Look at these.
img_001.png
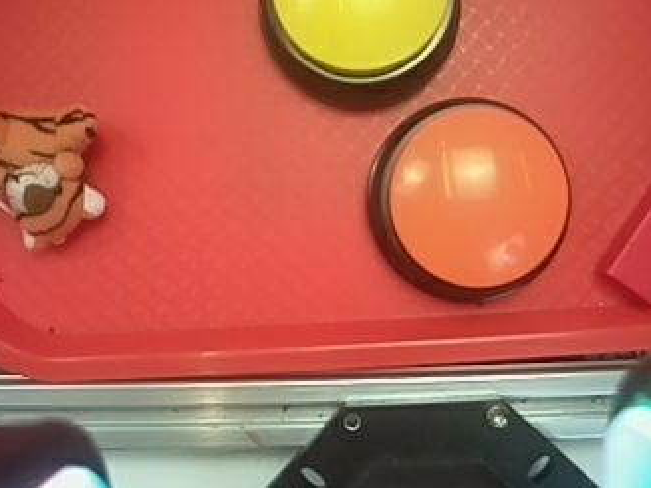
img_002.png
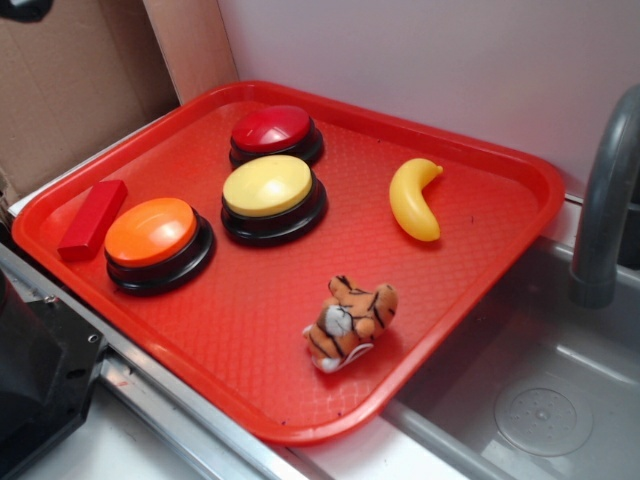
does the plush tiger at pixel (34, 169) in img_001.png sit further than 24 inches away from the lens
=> Nope
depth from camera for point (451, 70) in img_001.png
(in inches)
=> 11.7 inches
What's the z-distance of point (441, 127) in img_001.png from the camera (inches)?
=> 10.5 inches
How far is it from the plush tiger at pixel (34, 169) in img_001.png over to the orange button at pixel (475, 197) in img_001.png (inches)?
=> 7.4 inches
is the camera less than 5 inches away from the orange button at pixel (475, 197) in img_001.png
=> Nope
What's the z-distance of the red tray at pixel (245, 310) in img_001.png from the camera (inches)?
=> 11.9 inches
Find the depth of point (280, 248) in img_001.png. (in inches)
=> 11.8 inches
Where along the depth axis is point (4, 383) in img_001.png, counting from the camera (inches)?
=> 12.3 inches
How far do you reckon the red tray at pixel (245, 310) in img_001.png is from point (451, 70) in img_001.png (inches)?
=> 5.7 inches
